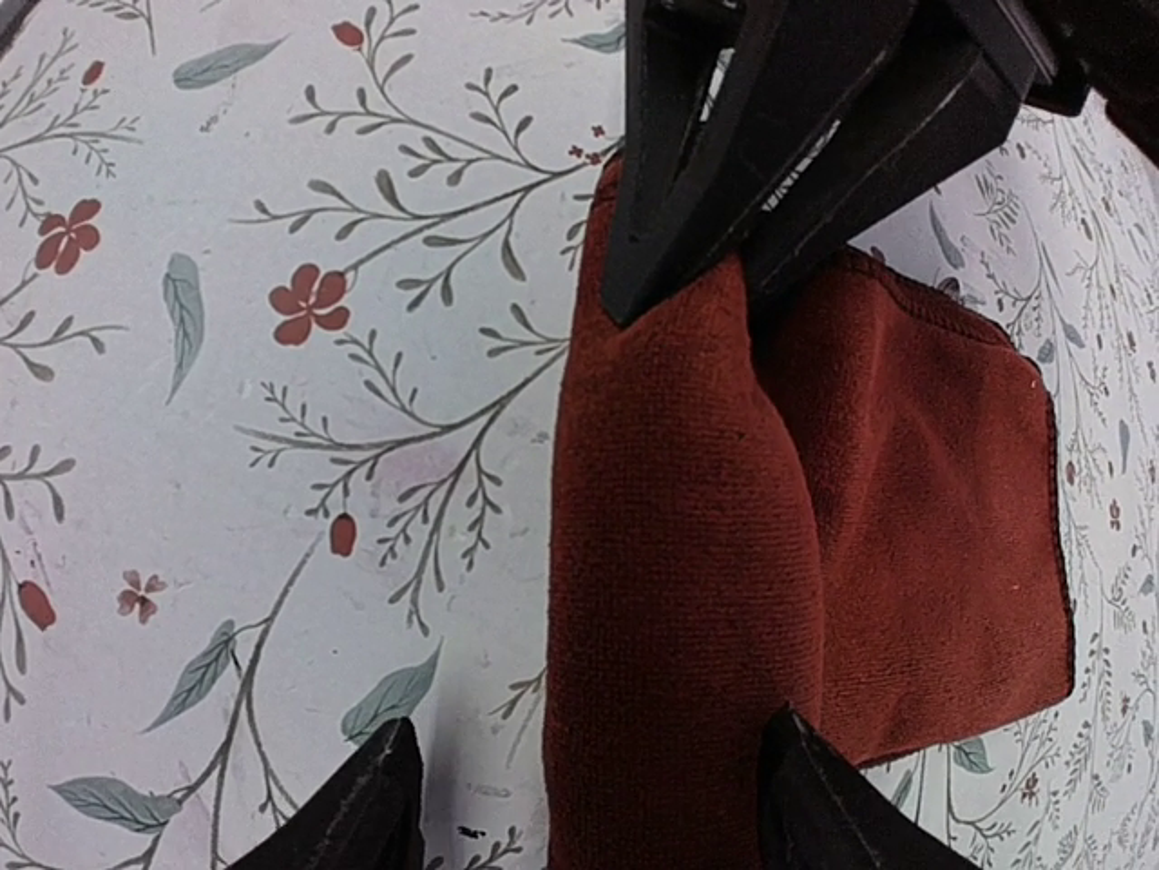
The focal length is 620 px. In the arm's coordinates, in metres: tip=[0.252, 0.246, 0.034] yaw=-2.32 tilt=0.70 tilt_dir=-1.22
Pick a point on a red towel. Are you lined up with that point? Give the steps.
Red towel: at (803, 512)
Going straight down, the gripper lands at: (590, 747)
Gap right in the picture ≈ 0.035 m
Gap up in the picture ≈ 0.038 m
Picture right, in the arm's axes = (cos(yaw), sin(yaw)) = (cos(-2.32), sin(-2.32)) = (-0.681, -0.732)
Picture up, in the arm's axes = (-sin(yaw), cos(yaw)) = (0.732, -0.681)
Move = gap right * picture right + gap up * picture up = 0.035 * (-0.681, -0.732) + 0.038 * (0.732, -0.681) = (0.004, -0.051) m
New position = tip + move = (0.252, 0.246) + (0.004, -0.051) = (0.256, 0.195) m
Length of the move = sqrt(0.004^2 + (-0.051)^2) = 0.051 m
Lined up (within 0.02 m)? 0.051 >= 0.02, so no
